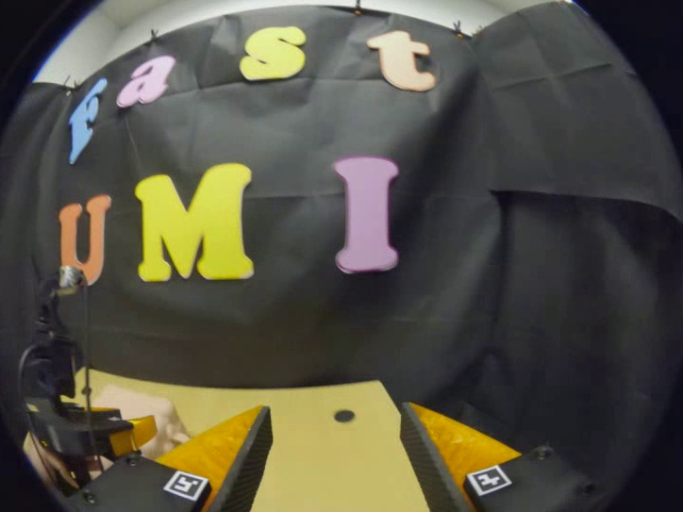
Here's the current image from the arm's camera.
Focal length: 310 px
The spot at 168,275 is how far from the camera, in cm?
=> Roughly 75.2 cm.
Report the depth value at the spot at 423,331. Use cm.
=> Roughly 85.9 cm.
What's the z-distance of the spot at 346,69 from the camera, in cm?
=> Roughly 73.1 cm.
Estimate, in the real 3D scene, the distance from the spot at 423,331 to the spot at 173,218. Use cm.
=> Roughly 78.4 cm.
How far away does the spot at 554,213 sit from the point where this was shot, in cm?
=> Roughly 72.6 cm.
